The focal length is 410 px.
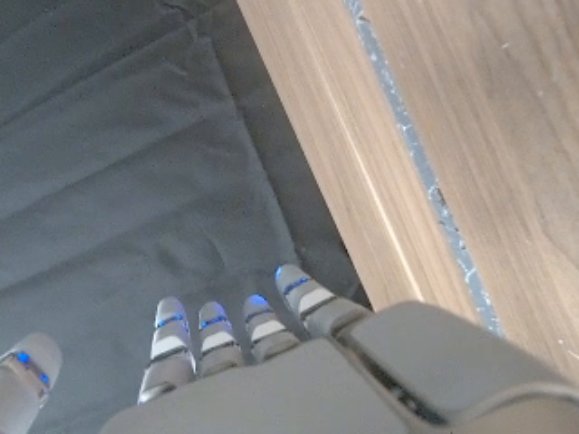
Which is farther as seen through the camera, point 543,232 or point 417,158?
point 417,158

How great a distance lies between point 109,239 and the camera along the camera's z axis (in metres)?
0.520

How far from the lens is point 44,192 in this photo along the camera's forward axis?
503mm

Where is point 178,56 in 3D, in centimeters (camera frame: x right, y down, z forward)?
(-14.8, -18.9, 53.2)

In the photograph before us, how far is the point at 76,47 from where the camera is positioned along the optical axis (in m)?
0.508

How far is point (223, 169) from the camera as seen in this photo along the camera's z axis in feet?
1.788

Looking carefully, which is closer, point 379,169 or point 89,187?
point 379,169

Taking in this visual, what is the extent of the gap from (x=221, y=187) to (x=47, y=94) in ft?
0.835

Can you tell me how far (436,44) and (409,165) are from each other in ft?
0.309

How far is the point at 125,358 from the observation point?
526mm

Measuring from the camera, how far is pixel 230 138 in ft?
1.790

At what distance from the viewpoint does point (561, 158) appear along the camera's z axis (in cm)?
19.1

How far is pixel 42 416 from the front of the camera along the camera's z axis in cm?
50.6

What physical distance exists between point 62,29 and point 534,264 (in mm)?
554

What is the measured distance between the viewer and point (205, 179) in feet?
1.776

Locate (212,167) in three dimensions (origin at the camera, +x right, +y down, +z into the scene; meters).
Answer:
(-0.106, -0.060, 0.542)

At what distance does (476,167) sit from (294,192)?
331mm

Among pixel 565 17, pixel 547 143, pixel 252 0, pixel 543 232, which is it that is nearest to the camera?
pixel 565 17

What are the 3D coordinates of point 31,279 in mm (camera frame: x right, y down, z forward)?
(-359, 78, 503)

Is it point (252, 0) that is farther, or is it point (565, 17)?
point (252, 0)

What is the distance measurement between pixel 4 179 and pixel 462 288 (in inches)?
21.38

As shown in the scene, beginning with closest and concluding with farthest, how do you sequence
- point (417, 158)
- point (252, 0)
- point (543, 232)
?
point (543, 232)
point (417, 158)
point (252, 0)

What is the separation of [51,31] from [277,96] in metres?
0.303
